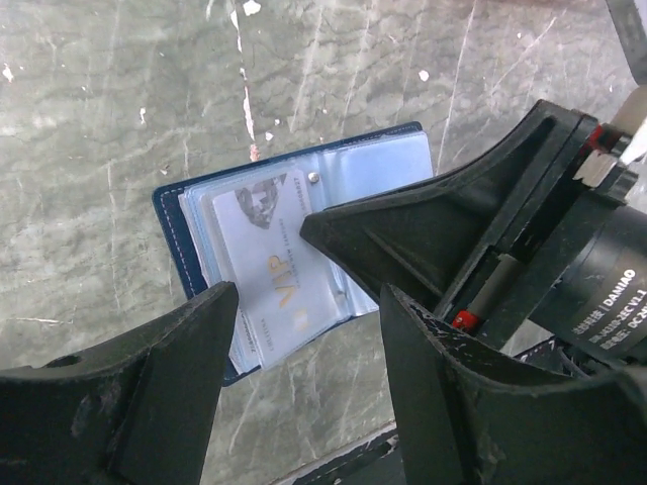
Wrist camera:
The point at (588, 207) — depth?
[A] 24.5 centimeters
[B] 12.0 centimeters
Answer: [B] 12.0 centimeters
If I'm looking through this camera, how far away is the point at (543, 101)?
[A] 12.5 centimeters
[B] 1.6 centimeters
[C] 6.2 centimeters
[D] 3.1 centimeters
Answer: [A] 12.5 centimeters
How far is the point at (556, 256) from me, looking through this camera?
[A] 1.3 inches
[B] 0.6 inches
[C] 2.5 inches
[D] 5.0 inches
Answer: [D] 5.0 inches
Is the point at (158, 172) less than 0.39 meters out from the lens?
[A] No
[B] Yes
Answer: [B] Yes
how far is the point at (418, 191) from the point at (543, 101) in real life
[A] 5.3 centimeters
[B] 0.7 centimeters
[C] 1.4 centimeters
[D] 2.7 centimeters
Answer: [A] 5.3 centimeters
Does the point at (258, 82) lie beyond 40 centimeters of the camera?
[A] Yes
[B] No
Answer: [B] No
